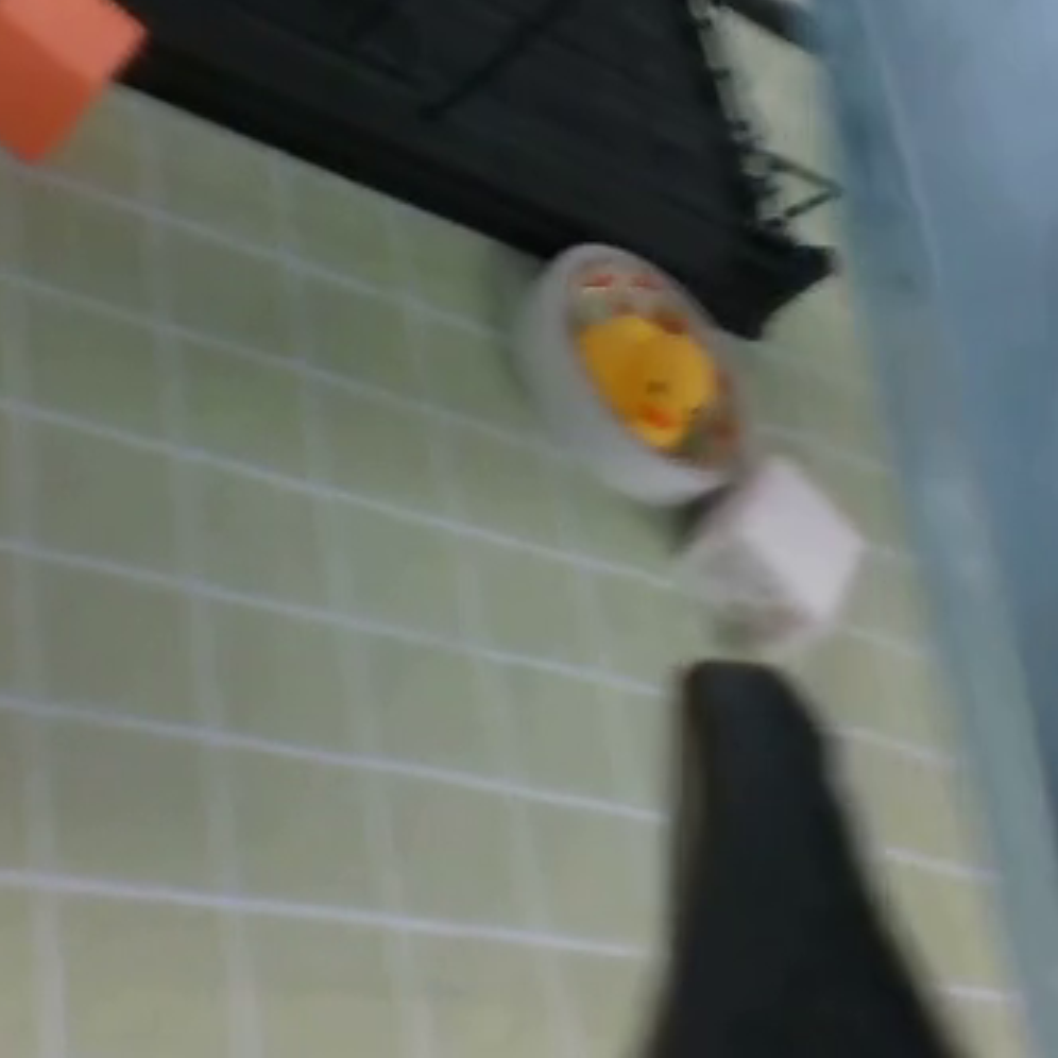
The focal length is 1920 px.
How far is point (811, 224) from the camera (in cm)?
81.7
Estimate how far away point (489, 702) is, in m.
0.529
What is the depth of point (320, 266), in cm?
59.1
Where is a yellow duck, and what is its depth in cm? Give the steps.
Position in the image: (654, 374)
Opposite edges: (600, 323), (692, 415)
Apparent size = √((692 - 600)² + (415 - 323)²) = 130 px
Physical size ≈ 4.2 cm
Distance from the camera = focal length × physical size / apparent size = 1920 × 4.2 / 130 = 62.0 cm
